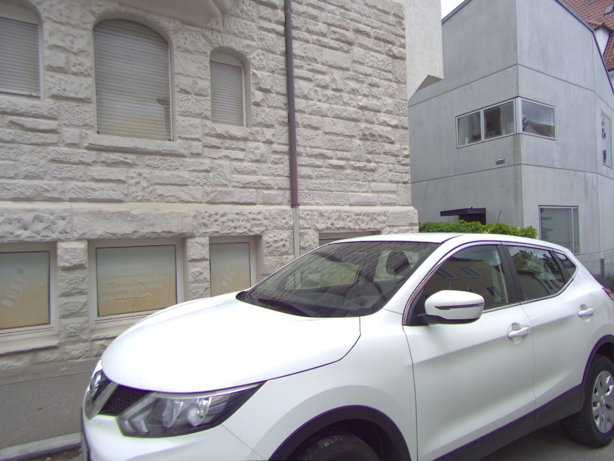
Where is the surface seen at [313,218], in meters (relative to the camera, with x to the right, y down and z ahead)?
(0.10, -0.18, 6.22)

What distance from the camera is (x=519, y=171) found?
12332mm

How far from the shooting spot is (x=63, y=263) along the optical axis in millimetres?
4213

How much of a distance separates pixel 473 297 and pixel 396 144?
4451 millimetres

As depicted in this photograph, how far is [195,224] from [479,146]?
1130 centimetres

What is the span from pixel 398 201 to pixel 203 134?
3.95 m

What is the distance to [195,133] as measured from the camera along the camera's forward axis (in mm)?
5229

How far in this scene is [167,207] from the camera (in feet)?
16.4

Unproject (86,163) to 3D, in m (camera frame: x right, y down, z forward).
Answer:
(-2.68, -0.78, 4.46)

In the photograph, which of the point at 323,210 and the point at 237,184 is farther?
the point at 323,210

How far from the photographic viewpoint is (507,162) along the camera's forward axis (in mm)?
12562

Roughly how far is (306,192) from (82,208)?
3285mm

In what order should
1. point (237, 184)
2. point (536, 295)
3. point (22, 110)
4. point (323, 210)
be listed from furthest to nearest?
point (323, 210) > point (237, 184) > point (22, 110) > point (536, 295)

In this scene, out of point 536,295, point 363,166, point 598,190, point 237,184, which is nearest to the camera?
point 536,295

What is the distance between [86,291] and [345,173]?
438 cm

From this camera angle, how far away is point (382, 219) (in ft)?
23.2

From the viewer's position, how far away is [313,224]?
619 centimetres

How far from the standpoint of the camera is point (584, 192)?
14783mm

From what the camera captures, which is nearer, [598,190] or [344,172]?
[344,172]

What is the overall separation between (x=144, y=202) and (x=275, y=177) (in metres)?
2.02

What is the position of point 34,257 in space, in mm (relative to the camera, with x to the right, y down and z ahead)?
(-3262, 308, 4351)

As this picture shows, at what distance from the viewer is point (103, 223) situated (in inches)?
176

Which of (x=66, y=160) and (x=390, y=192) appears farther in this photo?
(x=390, y=192)
